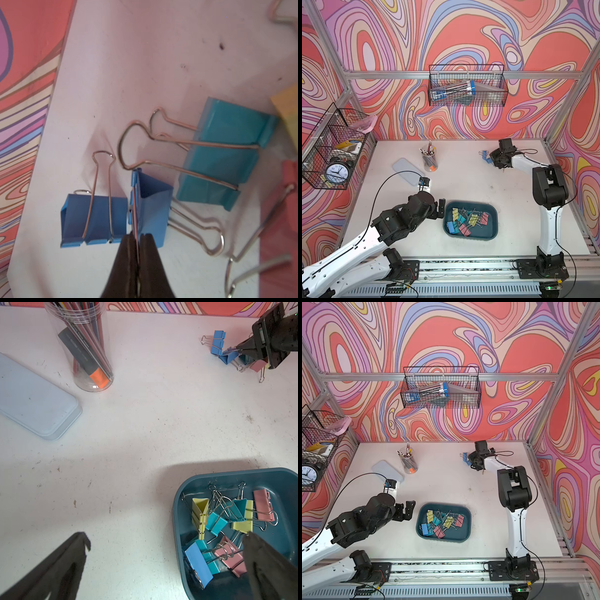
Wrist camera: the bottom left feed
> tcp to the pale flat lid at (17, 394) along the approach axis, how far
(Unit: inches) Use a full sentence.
The fingertips would draw level with the pale flat lid at (17, 394) after a forward move of 9.3 in.
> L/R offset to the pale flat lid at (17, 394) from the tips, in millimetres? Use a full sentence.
The left/right displacement of the pale flat lid at (17, 394) relative to the tool tip is 256 mm to the left.
